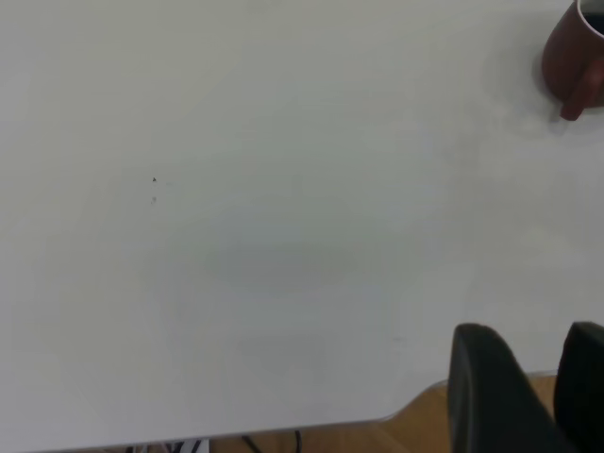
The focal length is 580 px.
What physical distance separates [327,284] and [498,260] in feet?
0.494

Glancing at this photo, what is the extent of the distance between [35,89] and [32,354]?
0.899ft

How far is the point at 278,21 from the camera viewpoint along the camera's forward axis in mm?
628

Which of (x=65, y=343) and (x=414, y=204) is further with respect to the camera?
(x=414, y=204)

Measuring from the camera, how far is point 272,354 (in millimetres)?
469

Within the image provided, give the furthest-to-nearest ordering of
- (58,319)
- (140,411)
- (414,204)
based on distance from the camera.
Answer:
(414,204)
(58,319)
(140,411)

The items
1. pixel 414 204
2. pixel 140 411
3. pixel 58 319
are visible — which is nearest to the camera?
pixel 140 411

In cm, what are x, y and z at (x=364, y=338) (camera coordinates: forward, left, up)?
(47.5, -4.6, -8.6)

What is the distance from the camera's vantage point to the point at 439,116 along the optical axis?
57.3 cm

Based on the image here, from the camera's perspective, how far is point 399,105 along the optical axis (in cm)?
57.9

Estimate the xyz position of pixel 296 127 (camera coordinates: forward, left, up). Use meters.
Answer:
(0.567, 0.011, 0.104)

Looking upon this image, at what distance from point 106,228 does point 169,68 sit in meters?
0.188

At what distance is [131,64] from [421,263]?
35.8 cm

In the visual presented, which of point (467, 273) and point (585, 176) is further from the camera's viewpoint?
point (585, 176)

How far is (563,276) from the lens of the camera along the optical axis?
49.9 centimetres

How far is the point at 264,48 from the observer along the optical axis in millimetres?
611

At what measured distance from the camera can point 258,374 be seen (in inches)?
18.21

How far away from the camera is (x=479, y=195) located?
0.534 meters

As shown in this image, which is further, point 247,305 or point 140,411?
point 247,305

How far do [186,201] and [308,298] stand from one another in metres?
0.146

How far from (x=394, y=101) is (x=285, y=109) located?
110 mm

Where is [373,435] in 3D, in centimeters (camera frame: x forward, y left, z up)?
(45.2, -5.0, -15.7)

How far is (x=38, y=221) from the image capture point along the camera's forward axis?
1.712 ft
